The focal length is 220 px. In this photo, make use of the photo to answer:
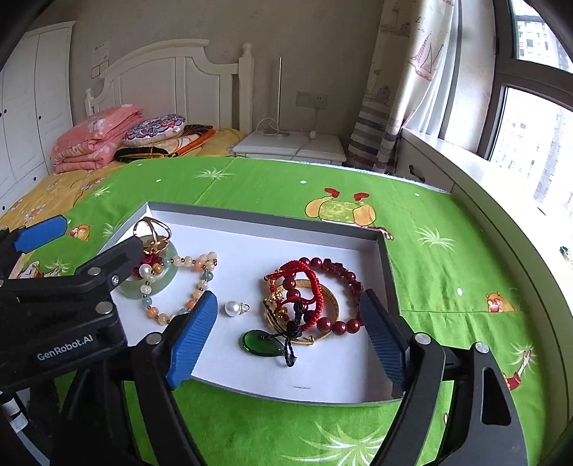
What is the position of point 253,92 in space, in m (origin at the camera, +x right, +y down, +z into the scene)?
(-0.195, -0.830, 1.121)

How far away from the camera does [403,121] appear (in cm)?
69.0

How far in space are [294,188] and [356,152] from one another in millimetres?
766

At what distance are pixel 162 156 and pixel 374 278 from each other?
1.002 m

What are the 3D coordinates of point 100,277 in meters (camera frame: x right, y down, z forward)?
(-0.084, 0.019, 0.073)

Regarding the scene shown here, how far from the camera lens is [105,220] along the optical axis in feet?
0.883

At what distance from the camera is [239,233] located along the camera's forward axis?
25.5 cm

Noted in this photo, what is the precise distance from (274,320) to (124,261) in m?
0.119

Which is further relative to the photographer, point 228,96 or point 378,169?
point 228,96

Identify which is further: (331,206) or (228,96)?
(228,96)

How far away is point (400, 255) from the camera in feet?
0.802

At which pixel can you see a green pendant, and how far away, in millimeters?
(261, 343), 152 millimeters

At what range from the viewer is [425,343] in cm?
6.3

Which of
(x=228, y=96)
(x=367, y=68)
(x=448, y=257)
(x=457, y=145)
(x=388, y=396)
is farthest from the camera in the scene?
(x=228, y=96)

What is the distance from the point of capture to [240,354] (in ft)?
0.493

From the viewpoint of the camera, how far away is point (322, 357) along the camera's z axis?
0.151 meters

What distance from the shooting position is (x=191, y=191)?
1.103 feet

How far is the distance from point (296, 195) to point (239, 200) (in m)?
0.087
